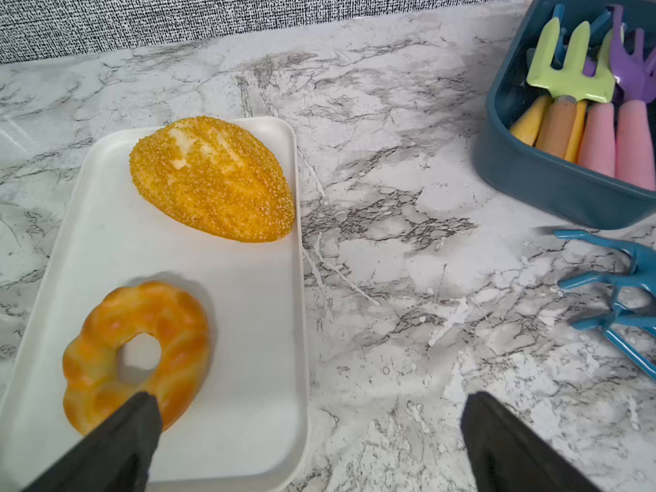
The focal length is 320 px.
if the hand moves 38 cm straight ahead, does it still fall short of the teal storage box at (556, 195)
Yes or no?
no
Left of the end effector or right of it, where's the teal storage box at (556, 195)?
right
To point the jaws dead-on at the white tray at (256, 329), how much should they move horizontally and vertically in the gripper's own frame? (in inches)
left by 1.4 in; down by 3.7 in
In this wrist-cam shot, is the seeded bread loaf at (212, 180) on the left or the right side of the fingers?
left
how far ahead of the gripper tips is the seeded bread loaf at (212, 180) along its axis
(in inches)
approx. 7.1 in
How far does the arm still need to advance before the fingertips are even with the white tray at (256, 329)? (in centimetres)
approx. 12.6 cm
